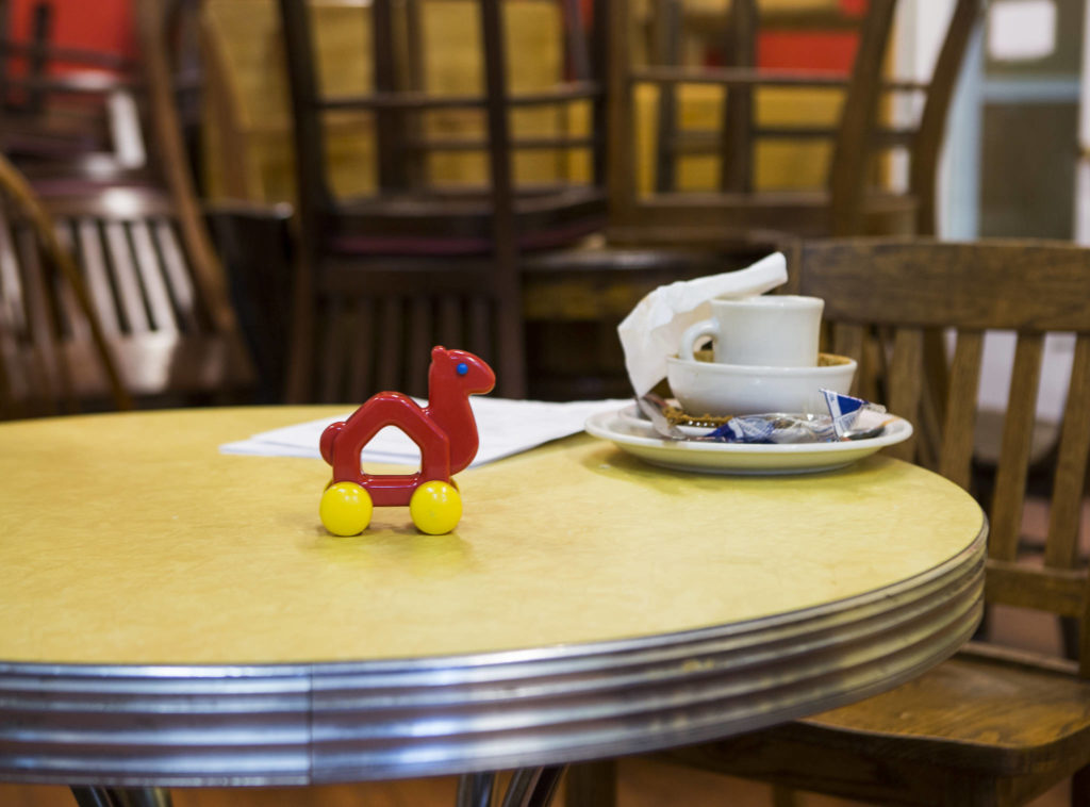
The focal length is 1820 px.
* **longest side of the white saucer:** 0.22 m.
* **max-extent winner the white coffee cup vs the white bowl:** The white bowl.
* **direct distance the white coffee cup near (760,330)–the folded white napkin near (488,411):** 0.33 m.
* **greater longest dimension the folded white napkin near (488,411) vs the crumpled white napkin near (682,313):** The folded white napkin.
